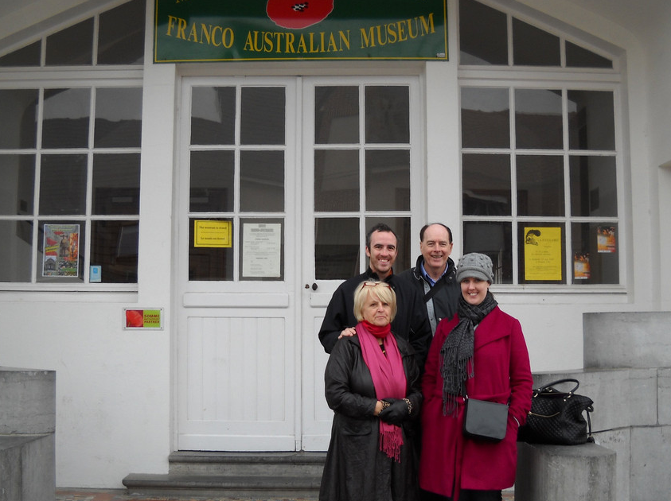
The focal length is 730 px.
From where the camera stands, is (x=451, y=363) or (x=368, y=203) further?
(x=368, y=203)

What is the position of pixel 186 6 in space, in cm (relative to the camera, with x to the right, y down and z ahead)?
(-115, -188, 570)

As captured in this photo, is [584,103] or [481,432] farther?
[584,103]

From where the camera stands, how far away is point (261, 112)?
579 cm

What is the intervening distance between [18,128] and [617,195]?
4.77 meters

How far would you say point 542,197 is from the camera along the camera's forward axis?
5753 mm

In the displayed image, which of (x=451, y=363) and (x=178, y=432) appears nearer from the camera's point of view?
(x=451, y=363)

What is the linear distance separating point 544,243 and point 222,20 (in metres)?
3.02

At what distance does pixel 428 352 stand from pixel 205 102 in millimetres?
3054

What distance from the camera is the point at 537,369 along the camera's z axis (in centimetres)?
554

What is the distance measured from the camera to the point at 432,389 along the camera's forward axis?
3599 mm

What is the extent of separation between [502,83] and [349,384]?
333 cm

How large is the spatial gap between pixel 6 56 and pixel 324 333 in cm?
392

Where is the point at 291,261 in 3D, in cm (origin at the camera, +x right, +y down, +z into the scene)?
(-34, 8, 563)

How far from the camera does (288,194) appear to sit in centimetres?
568

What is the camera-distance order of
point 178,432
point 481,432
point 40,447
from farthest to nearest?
point 178,432 → point 40,447 → point 481,432

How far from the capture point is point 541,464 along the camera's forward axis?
3.60m

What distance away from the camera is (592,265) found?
570 cm

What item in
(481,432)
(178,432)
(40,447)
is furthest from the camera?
(178,432)

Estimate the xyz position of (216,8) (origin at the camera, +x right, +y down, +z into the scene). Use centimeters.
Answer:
(-91, -186, 569)

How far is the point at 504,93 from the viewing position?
230 inches

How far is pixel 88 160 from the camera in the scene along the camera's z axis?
228 inches

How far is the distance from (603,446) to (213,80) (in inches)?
153
